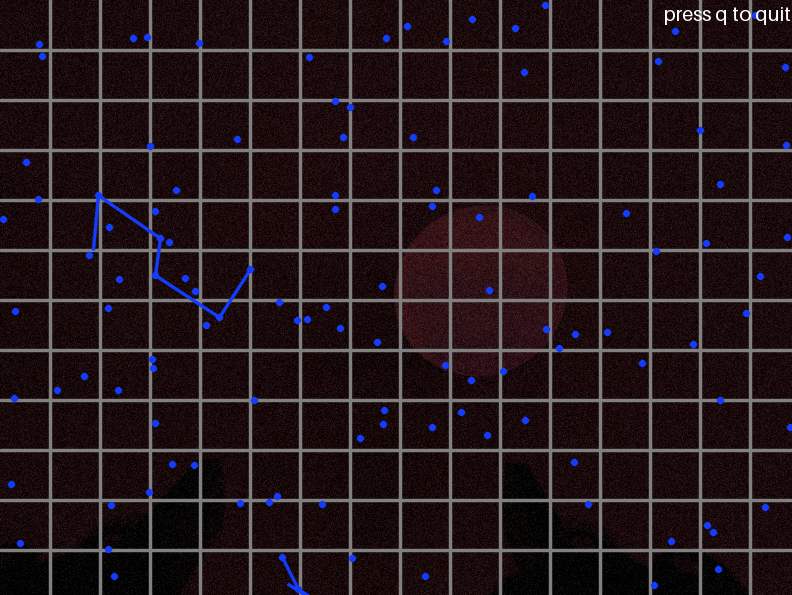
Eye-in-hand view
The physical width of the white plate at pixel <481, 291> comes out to 18.5cm.
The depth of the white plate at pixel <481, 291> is 51.9cm.
